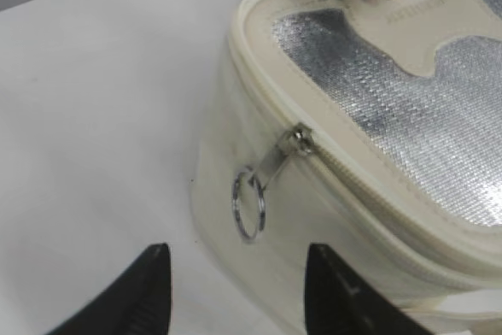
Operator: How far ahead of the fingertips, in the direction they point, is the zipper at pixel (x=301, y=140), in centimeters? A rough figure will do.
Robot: 3 cm
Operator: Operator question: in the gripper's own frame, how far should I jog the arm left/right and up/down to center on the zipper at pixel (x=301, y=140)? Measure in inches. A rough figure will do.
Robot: right by 1 in, then up by 1 in
